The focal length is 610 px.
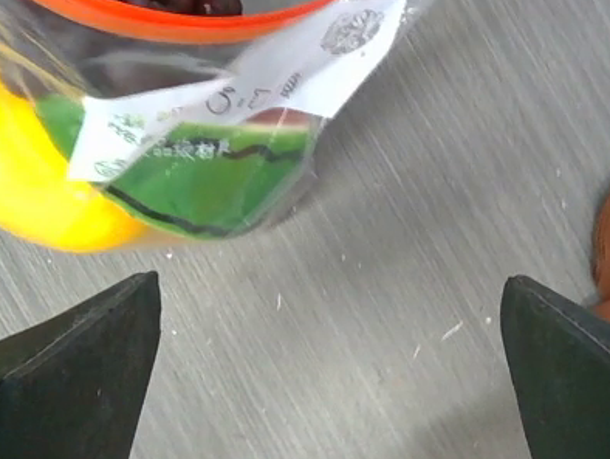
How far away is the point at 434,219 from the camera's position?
394 mm

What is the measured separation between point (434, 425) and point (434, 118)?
0.200 m

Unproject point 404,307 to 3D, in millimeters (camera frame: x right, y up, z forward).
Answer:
(65, -51, 395)

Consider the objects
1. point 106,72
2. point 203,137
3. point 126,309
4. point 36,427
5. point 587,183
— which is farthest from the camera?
point 587,183

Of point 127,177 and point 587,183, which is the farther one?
point 587,183

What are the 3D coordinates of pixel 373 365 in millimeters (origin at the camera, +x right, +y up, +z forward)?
(45, -88, 396)

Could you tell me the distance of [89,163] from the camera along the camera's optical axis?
214 mm

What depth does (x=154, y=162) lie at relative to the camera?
223 mm

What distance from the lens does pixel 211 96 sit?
0.206 metres

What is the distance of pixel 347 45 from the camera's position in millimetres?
222

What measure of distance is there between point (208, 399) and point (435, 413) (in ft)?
0.485

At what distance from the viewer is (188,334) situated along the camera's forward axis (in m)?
0.399

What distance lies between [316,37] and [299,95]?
0.022 m

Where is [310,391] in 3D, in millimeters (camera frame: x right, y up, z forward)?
(4, -105, 397)

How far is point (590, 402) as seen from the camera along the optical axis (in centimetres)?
9.5

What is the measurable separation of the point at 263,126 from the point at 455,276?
0.694ft

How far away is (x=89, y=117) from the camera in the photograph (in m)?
0.198

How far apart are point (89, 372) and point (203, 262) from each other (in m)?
0.289

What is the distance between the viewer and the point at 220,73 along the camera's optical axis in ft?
0.662

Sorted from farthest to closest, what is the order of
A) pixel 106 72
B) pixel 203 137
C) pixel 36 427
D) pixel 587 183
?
pixel 587 183
pixel 203 137
pixel 106 72
pixel 36 427

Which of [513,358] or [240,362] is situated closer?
[513,358]

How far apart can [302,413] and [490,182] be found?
0.194 m
